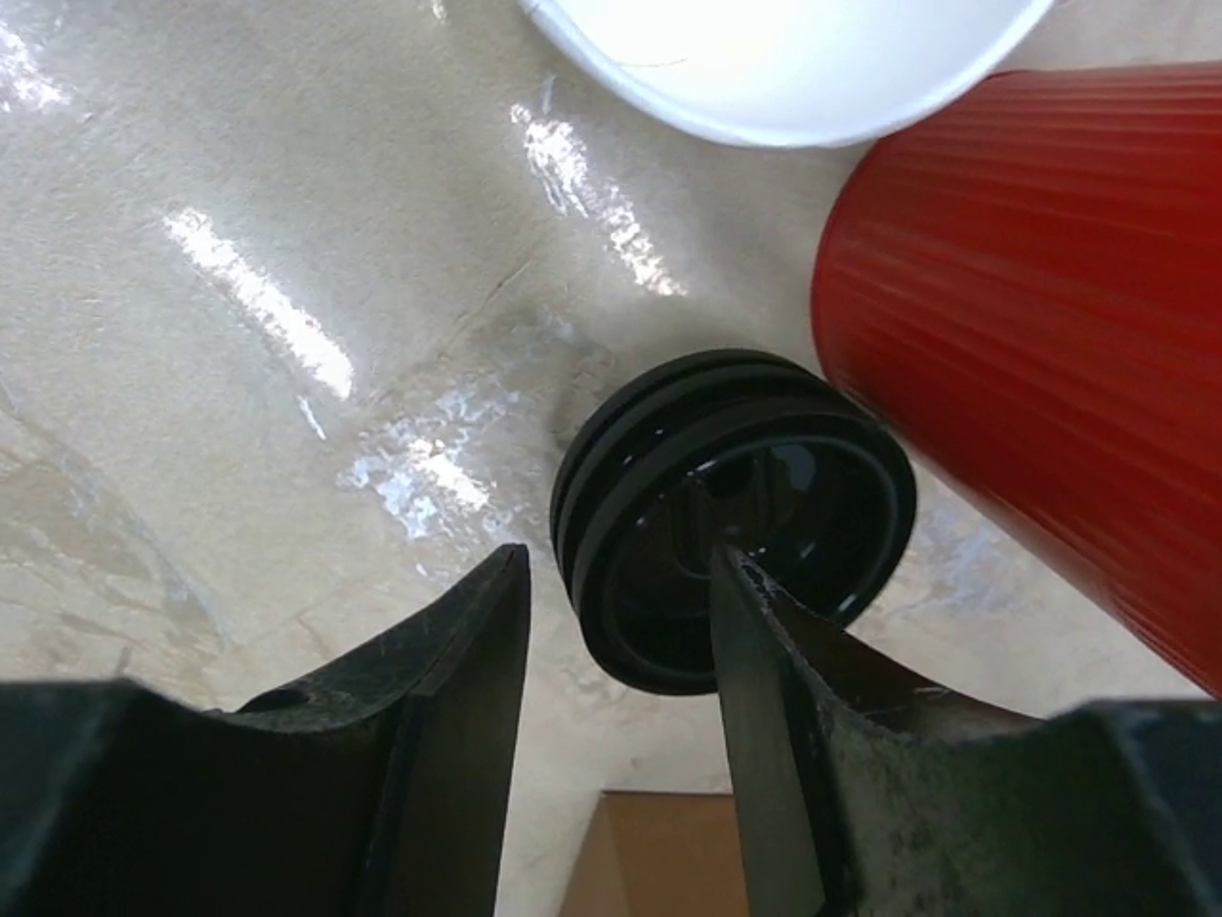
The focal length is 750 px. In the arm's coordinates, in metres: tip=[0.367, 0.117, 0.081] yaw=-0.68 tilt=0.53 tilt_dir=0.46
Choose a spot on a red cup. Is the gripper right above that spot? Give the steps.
Red cup: pixel (1020, 266)
Where the gripper would land: (585, 488)
Gap right in the image: about 0.078 m
Gap up in the image: about 0.054 m
Image right, in the arm's axes = (cos(yaw), sin(yaw)) = (cos(-0.68), sin(-0.68)) = (0.778, -0.629)
Image up, in the arm's axes = (-sin(yaw), cos(yaw)) = (0.629, 0.778)
Move = gap right * image right + gap up * image up = 0.078 * (0.778, -0.629) + 0.054 * (0.629, 0.778) = (0.095, -0.007) m
Target = tip + move = (0.367, 0.117) + (0.095, -0.007) = (0.462, 0.110) m
Distance to move = sqrt(0.095^2 + (-0.007)^2) = 0.095 m
Lined up (within 0.02 m)? 0.095 >= 0.02, so no
